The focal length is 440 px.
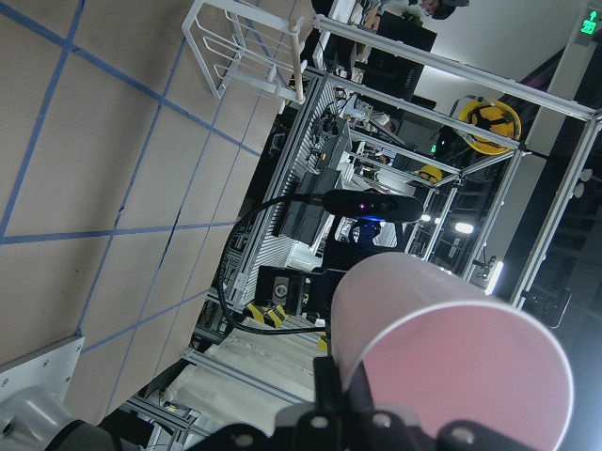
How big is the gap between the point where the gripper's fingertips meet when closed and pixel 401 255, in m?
0.065

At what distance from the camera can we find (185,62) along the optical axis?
2.554 feet

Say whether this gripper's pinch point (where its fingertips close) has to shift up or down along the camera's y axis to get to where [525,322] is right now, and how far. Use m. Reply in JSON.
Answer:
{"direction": "up", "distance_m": 0.024}

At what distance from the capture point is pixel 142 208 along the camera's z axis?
84.1 cm

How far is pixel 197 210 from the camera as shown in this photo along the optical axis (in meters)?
1.099

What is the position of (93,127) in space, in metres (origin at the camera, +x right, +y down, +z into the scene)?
(-0.299, -0.138, 0.614)

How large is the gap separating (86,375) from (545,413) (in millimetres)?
927

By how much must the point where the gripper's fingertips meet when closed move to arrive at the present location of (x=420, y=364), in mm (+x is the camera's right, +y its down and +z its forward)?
(41, 5, 37)

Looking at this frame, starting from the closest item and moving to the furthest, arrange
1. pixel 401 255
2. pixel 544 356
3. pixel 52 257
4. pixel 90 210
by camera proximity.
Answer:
pixel 544 356, pixel 401 255, pixel 52 257, pixel 90 210

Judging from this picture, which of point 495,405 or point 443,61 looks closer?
point 495,405

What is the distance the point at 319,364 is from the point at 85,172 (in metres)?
0.595

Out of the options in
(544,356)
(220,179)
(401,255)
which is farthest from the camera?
(220,179)

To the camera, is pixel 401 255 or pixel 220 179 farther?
pixel 220 179

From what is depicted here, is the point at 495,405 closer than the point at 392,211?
Yes

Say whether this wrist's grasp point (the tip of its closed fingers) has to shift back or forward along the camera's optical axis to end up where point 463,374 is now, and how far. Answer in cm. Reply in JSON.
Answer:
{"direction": "forward", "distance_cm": 2.2}

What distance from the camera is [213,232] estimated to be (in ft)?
4.128

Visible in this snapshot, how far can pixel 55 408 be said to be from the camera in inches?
25.55

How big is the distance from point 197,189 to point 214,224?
21.7 centimetres

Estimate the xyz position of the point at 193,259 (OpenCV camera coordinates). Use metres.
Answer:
(-0.307, 0.096, 1.194)

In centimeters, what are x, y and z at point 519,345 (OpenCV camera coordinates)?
(8.0, 4.5, 16.1)

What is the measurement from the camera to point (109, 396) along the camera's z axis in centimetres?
100.6

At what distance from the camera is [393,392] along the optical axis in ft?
0.643

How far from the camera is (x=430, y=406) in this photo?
187 mm

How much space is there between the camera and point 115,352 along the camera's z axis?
0.961 m

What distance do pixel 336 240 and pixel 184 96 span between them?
1.838 ft

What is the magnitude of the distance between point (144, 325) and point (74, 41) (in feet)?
2.330
